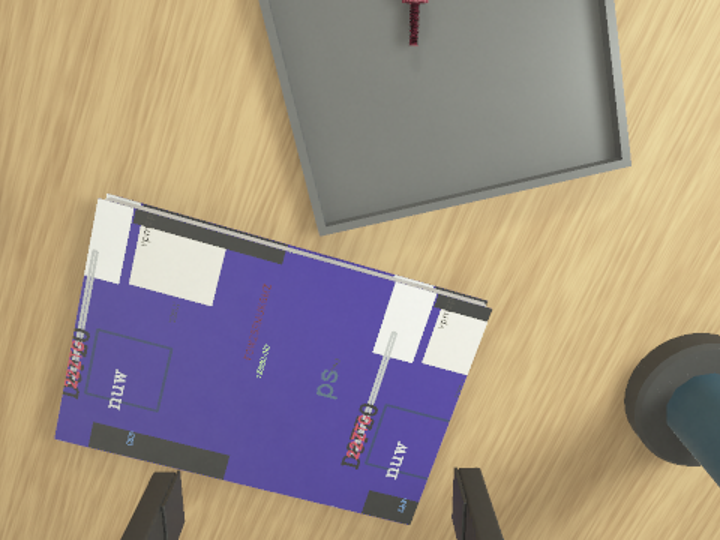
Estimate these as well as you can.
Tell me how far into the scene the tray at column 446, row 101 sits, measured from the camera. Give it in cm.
That's 38.0 cm.
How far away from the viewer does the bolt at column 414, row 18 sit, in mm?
Looks like 358 mm.
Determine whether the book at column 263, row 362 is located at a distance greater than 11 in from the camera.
yes
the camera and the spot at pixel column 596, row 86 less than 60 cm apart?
yes
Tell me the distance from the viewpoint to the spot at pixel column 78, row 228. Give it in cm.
40.4 cm, roughly.
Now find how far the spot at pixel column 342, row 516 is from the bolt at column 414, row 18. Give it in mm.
Close to 335 mm.
